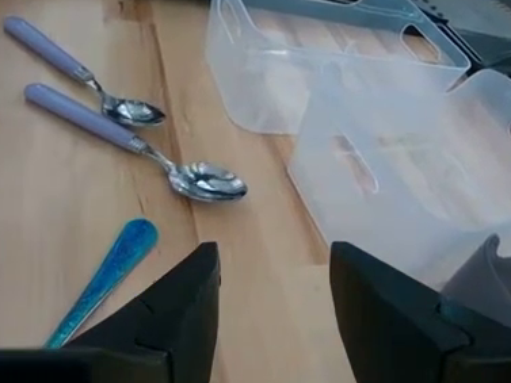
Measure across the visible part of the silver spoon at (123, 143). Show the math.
Actual size ≈ 15.8 cm
Opposite edges: (28, 99), (238, 198)
Size in pixels = √((238 − 28)² + (198 − 99)²) = 232 px
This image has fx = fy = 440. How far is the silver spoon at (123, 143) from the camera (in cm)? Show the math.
Depth = focal length × actual size ÷ size in pixels = 440 × 15.8 ÷ 232 = 30.0 cm
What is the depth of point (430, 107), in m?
0.385
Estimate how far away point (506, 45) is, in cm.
311.0
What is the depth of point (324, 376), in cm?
22.6
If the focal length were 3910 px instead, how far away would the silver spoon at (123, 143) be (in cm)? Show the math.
Depth = focal length × actual size ÷ size in pixels = 3910 × 15.8 ÷ 232 = 266.3 cm
